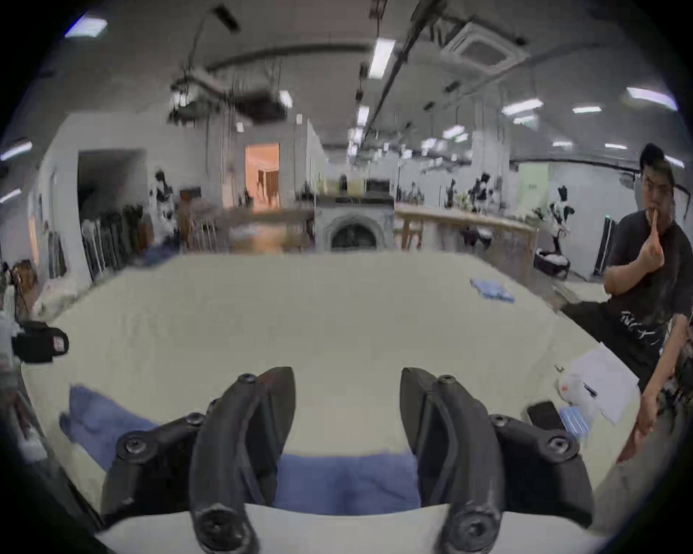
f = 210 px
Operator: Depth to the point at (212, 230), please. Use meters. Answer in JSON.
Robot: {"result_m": 3.92}
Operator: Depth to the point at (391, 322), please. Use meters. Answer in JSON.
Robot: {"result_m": 0.48}
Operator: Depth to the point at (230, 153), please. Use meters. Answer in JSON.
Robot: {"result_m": 4.92}
